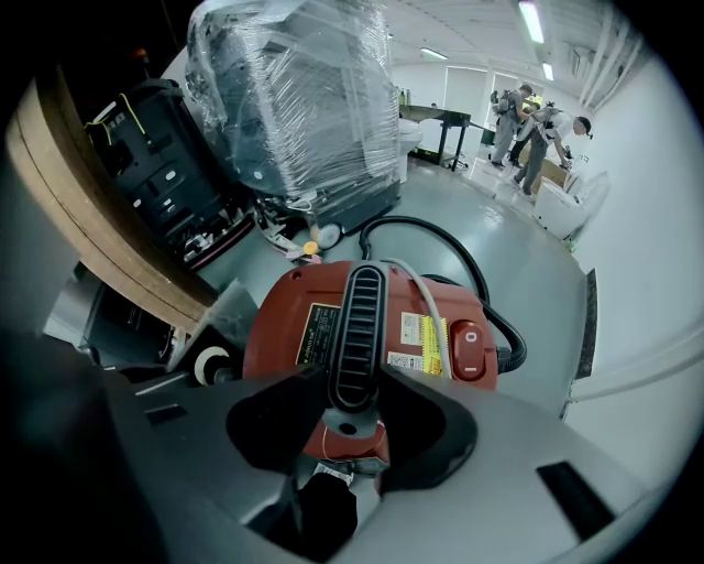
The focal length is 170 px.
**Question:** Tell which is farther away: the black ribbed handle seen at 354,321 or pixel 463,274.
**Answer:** Pixel 463,274.

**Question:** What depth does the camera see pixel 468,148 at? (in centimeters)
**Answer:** Around 240.3cm.

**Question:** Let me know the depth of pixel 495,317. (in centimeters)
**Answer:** Around 42.1cm.

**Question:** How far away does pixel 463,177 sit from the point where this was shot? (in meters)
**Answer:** Around 1.191m.

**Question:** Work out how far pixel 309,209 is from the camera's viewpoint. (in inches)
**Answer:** Around 22.9in.

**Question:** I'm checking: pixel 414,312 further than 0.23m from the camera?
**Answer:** No.

